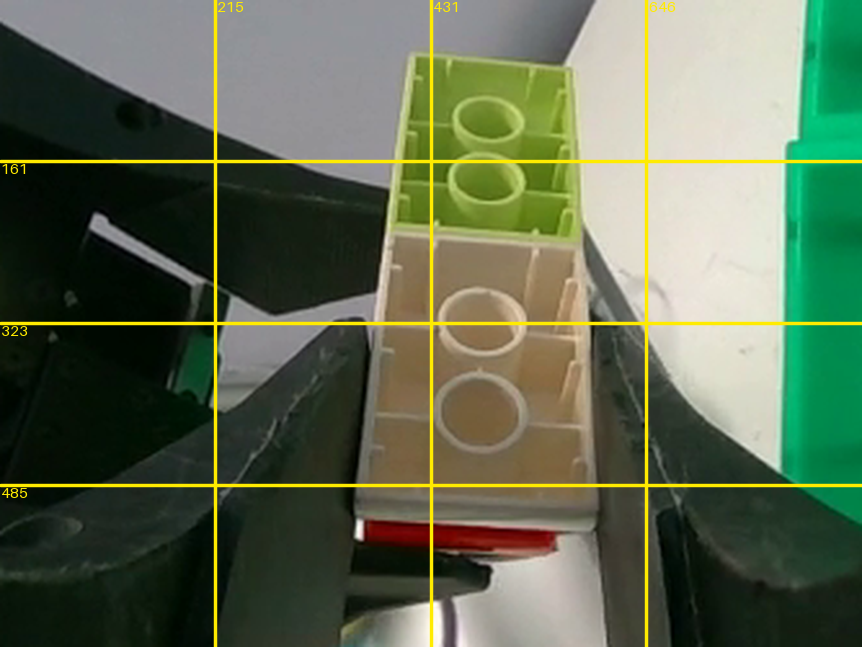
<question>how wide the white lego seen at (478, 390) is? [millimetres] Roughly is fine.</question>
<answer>about 32 millimetres</answer>
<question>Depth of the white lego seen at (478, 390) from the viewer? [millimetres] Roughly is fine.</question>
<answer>about 143 millimetres</answer>
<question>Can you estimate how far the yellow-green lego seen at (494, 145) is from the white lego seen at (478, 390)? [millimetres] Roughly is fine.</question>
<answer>about 50 millimetres</answer>
